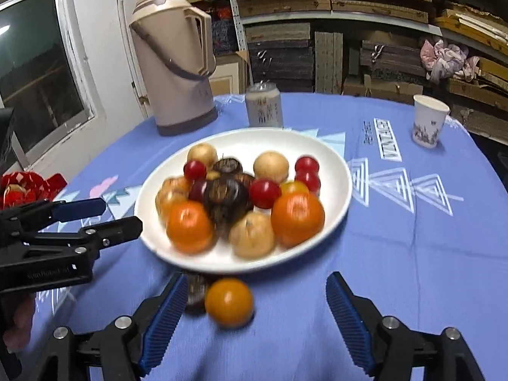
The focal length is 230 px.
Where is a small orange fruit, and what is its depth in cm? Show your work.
Pixel: (229, 302)
Opposite edges: (204, 303), (254, 303)
Size in pixels = 254 - 204 = 50 px
Actual size ≈ 3.8 cm
Depth = focal length * actual size / size in pixels = 230 * 3.8 / 50 = 17.5 cm
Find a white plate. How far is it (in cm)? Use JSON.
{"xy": [339, 180], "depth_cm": 25.0}
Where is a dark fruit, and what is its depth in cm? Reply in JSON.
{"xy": [195, 294], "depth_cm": 18.3}
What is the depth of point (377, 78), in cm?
98.8
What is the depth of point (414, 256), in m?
0.19
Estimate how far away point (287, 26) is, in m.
0.98
